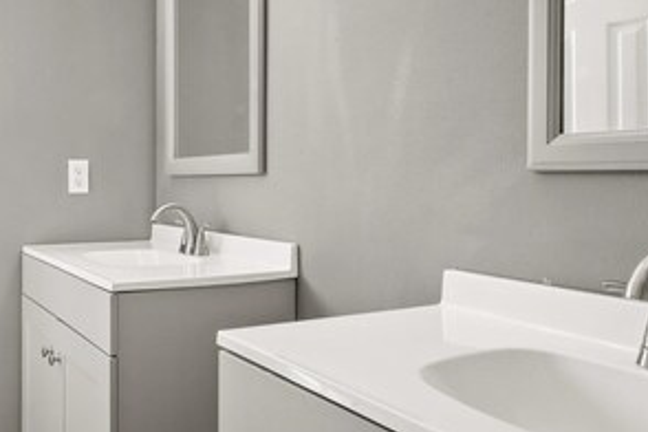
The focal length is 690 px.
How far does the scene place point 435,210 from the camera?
4.35 ft

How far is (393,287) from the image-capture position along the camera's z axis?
1436 millimetres

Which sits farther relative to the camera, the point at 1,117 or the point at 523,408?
the point at 1,117

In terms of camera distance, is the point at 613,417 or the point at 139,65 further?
the point at 139,65

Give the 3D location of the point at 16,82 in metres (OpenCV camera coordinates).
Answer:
(-1.02, -0.44, 2.16)

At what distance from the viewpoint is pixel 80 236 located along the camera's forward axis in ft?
7.63

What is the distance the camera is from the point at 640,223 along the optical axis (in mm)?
1014

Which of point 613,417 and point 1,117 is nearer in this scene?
point 613,417

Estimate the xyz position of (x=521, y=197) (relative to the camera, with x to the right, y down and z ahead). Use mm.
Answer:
(313, -35, 1167)

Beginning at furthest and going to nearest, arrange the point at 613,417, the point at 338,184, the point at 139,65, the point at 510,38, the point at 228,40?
the point at 139,65
the point at 228,40
the point at 338,184
the point at 510,38
the point at 613,417

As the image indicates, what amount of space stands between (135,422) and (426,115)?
895 mm

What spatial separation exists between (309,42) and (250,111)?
29 cm

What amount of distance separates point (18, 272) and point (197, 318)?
96 centimetres

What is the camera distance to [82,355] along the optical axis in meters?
1.65

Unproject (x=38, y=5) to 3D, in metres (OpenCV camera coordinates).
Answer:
(-0.96, -0.71, 2.18)

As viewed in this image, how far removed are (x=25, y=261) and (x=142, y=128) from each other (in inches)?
23.8

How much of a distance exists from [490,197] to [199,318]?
0.72 m

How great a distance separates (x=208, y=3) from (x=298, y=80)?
0.60 meters

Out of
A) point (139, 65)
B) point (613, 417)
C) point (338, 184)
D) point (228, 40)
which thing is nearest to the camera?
point (613, 417)

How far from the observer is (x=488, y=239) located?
1228mm

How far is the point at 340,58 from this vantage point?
154 centimetres

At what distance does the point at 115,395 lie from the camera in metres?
1.49

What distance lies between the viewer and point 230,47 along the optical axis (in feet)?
6.43
